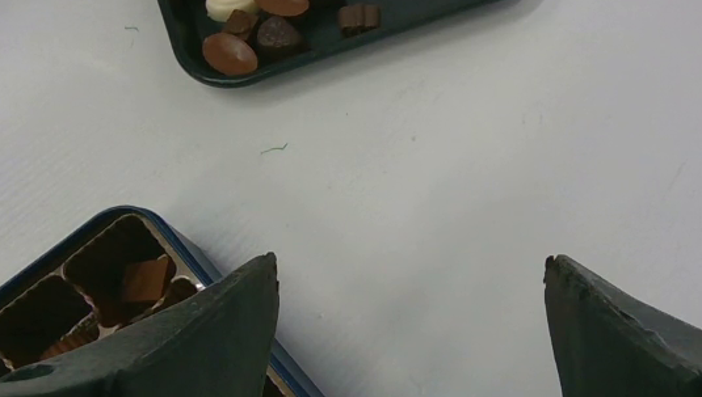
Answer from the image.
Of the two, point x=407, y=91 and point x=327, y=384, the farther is point x=407, y=91.
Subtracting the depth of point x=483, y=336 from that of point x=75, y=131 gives 71 mm.
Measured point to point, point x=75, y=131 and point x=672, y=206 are 363 mm apart.
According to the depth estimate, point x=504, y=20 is 371 mm from the camera.
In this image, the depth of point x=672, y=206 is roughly 312 mm.
